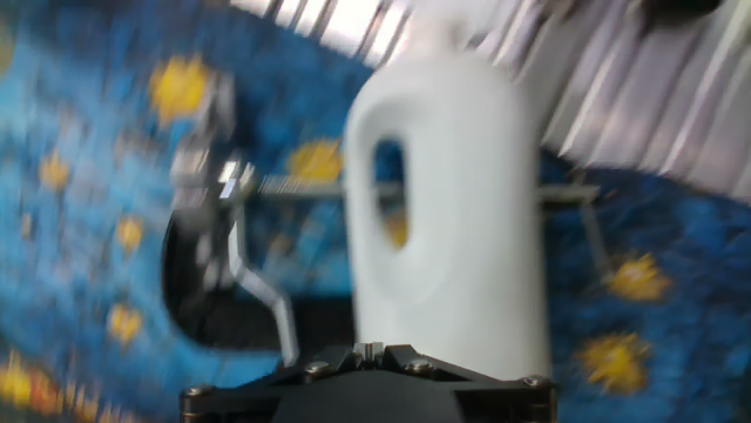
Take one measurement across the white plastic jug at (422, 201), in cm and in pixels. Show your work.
True size ≈ 12.3 cm
Endpoints: (346, 206), (536, 195)
Size in the image = √((536 − 346)² + (206 − 195)²) = 190 px
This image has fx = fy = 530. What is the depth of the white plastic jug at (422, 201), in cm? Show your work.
Depth = focal length × true size ÷ size in the image = 530 × 12.3 ÷ 190 = 34.3 cm
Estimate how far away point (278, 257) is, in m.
0.428
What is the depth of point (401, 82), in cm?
32.6
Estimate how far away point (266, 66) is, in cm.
42.7
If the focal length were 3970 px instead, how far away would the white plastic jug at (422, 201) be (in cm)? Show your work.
Depth = focal length × true size ÷ size in the image = 3970 × 12.3 ÷ 190 = 257.0 cm
